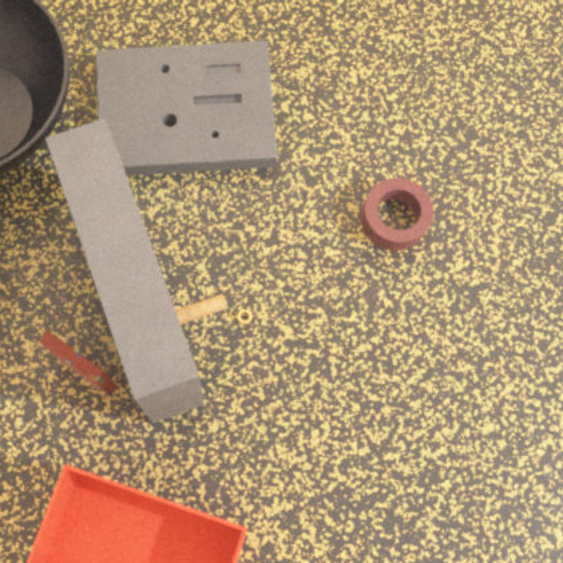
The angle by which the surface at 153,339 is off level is 0°.
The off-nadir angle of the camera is 18°.
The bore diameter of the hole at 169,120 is 0.011m.
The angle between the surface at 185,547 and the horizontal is 0°.
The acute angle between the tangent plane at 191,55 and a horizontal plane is 0°.
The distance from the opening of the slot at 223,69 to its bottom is 0.003m.
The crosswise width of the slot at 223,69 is 0.008m.
